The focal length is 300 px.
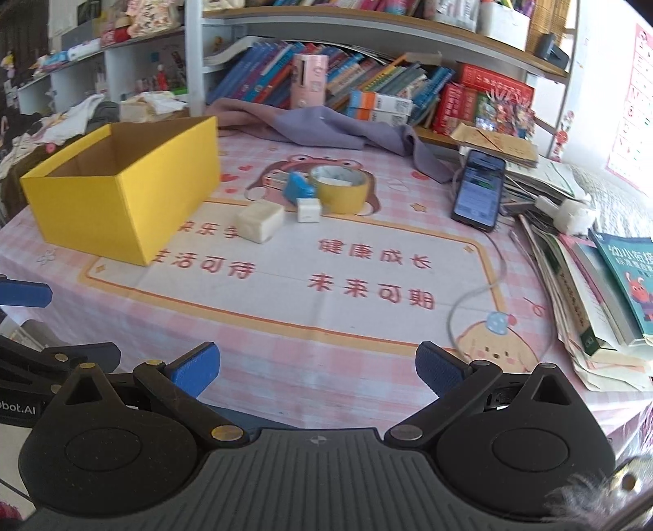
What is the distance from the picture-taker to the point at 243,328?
0.270m

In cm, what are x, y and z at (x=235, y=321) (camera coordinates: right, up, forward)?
(-7.5, -4.6, 27.5)

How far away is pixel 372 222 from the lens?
412 mm

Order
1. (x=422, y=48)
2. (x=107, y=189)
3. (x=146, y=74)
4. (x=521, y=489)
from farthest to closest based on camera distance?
(x=146, y=74) → (x=422, y=48) → (x=107, y=189) → (x=521, y=489)

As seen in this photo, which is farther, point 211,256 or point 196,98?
point 196,98

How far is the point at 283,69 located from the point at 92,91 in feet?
3.158

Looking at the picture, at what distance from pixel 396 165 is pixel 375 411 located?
48.8 cm

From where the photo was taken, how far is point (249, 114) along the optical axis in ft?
2.028

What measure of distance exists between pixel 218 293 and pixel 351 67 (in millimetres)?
651

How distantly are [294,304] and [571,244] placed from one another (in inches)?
16.08

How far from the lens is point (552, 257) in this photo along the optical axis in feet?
1.178

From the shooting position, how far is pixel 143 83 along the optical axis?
0.791 meters

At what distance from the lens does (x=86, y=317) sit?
29.9 centimetres

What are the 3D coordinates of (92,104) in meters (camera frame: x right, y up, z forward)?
(-0.677, 0.507, 0.631)

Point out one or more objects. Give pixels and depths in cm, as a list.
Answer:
- small white cube [308,209]: 38.6 cm
- phone [479,188]: 44.0 cm
- yellow tape roll [338,189]: 39.8 cm
- cream block [260,221]: 34.5 cm
- open yellow cardboard box [123,200]: 25.5 cm
- pink checked cloth [285,310]: 29.0 cm

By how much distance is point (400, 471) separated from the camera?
44mm

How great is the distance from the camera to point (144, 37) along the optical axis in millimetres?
576
